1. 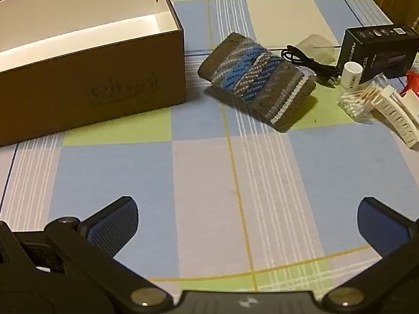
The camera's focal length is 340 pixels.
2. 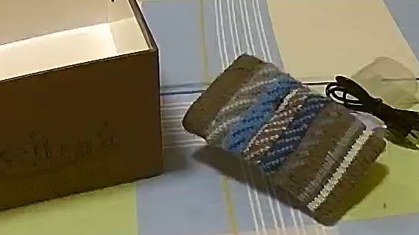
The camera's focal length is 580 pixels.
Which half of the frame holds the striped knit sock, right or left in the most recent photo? right
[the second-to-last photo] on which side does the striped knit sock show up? right
